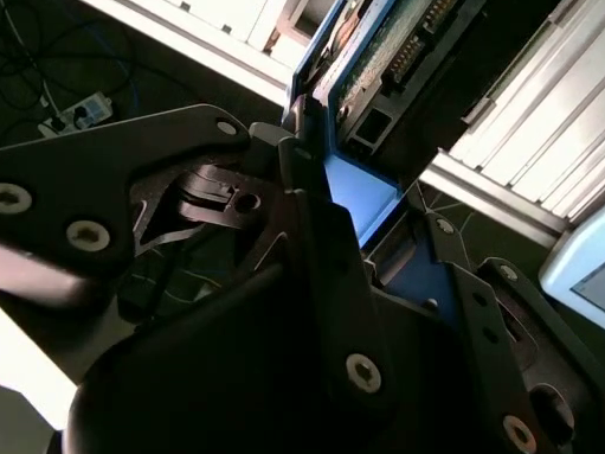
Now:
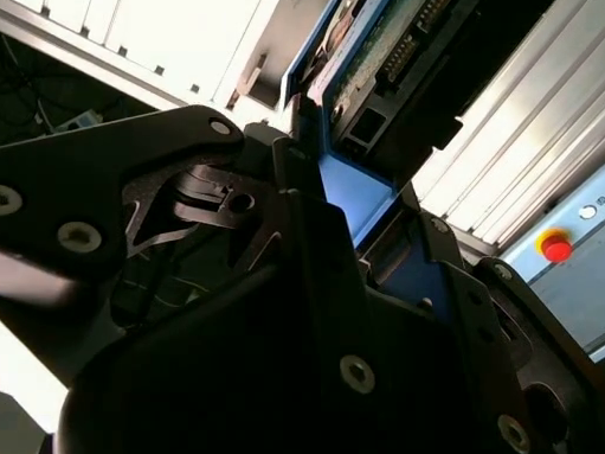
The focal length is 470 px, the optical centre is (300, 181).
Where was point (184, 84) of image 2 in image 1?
[213, 25]
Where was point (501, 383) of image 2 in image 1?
on the gripper
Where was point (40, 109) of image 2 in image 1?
[46, 92]
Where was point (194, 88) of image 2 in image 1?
[226, 28]
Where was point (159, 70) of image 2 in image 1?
[185, 6]
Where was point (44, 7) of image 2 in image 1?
out of view
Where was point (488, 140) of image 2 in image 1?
[567, 92]
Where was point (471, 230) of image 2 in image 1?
[539, 202]
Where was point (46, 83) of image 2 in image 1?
[52, 64]
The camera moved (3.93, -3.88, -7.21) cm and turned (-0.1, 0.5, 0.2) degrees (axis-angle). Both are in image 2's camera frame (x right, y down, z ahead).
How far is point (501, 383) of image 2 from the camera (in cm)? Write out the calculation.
In image 1: it moves with the camera, so can't triangulate
Estimated depth ~ 8.1 cm
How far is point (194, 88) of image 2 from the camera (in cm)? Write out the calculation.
In image 1: (226, 28)
Lens distortion: small
With the camera's turn undone = (226, 28) rotated by (0.1, -0.5, -0.2) degrees = (221, 27)
Shift in y = 27 - 88 = -61 px
Pixels from centre = 27 - 181 = -154 px
Depth = (focal length * move down - pixels from centre * move ahead) / shift = (470 * (-3.88) - (-154) * (-7.21)) / (-61) = (-1823.6 - 1110.34) / (-61) = -2933.94 / (-61) = 48.1 cm
